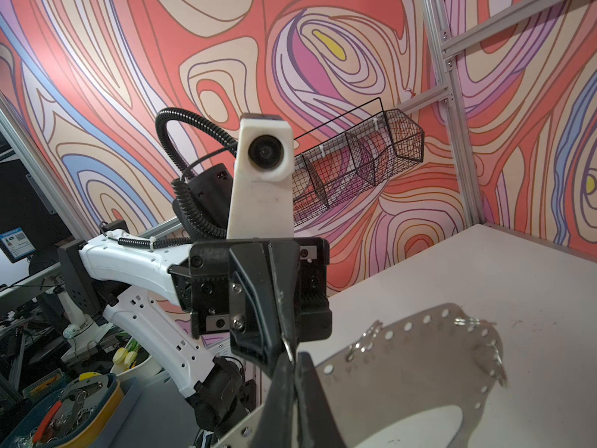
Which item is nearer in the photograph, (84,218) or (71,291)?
(71,291)

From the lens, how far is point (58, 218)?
0.703m

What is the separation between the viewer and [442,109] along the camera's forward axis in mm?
710

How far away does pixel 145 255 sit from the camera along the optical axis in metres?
0.327

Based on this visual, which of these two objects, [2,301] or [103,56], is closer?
[103,56]

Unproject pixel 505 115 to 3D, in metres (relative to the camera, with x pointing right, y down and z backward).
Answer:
(0.480, -0.237, -0.596)

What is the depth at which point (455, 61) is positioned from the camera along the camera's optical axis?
2.146ft

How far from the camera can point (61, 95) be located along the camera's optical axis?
0.576 m

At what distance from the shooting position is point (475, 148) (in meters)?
0.708

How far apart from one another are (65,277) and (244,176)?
37.0cm

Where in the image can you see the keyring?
(373, 329)

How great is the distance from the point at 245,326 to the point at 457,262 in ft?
2.173

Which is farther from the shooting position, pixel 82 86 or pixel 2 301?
pixel 2 301

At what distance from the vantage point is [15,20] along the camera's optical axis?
1.748ft

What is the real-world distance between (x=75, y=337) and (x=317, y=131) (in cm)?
136.3

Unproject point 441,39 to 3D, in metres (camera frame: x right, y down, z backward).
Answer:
(0.360, -0.438, -0.643)

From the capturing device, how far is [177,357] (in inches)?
16.18

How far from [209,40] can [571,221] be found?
0.890 m
